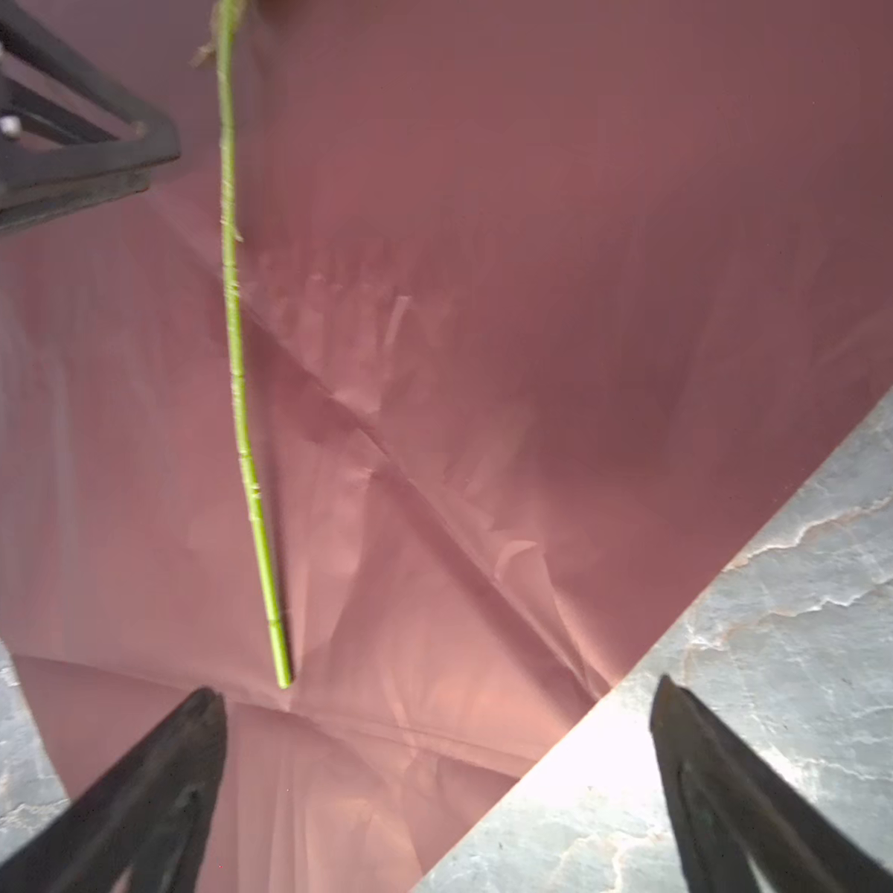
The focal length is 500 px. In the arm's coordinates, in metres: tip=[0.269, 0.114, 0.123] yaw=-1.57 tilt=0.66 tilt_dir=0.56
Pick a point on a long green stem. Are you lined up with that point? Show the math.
Long green stem: pixel (234, 311)
Where the gripper would land, going straight down: (539, 590)
Offset right in the image ~ -0.150 m
Offset up in the image ~ 0.119 m
Image right, in the arm's axes = (cos(yaw), sin(yaw)) = (cos(-1.57), sin(-1.57)) = (0.001, -1.000)
Image up, in the arm's axes = (-sin(yaw), cos(yaw)) = (1.000, 0.001)
Move = offset right * image right + offset up * image up = -0.150 * (0.001, -1.000) + 0.119 * (1.000, 0.001) = (0.119, 0.150) m
Goal = tip + move = (0.269, 0.114) + (0.119, 0.150) = (0.388, 0.264) m
Length of the move = sqrt(0.119**2 + 0.150**2) = 0.191 m
Lined up (within 0.02 m)? 0.191 >= 0.02, so no
